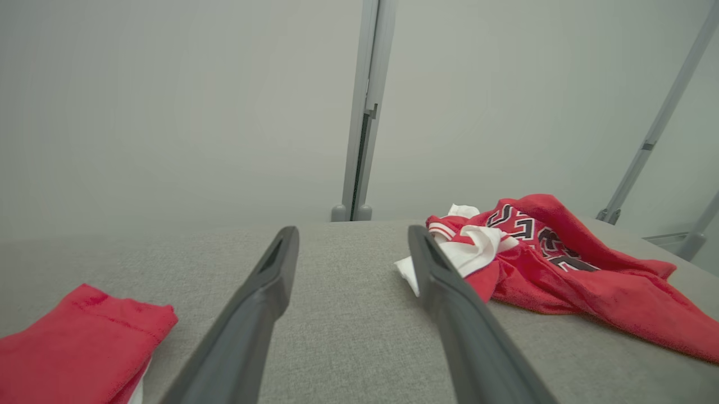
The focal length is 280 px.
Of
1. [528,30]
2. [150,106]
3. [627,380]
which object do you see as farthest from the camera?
[528,30]

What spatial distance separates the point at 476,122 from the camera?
0.706 m

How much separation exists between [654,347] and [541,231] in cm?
14.6

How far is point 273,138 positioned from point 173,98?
19.5cm

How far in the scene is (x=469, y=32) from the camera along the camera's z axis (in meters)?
0.599

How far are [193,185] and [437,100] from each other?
59.1cm

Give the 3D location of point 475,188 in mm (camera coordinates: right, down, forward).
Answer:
(341, -77, 807)

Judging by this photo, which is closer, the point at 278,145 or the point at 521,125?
the point at 278,145

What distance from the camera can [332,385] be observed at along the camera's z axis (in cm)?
18.1

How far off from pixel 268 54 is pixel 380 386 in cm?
57.5

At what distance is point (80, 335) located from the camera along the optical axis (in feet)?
0.571

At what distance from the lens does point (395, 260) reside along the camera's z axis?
12.61 inches

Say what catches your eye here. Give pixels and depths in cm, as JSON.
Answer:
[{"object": "shorts", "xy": [73, 343], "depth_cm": 17.0}]

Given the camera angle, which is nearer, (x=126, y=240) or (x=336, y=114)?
(x=126, y=240)

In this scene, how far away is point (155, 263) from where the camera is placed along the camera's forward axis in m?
0.275

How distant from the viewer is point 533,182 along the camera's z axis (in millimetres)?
856

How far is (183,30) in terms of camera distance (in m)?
0.465

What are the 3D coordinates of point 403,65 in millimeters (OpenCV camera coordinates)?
(96, -328, 597)
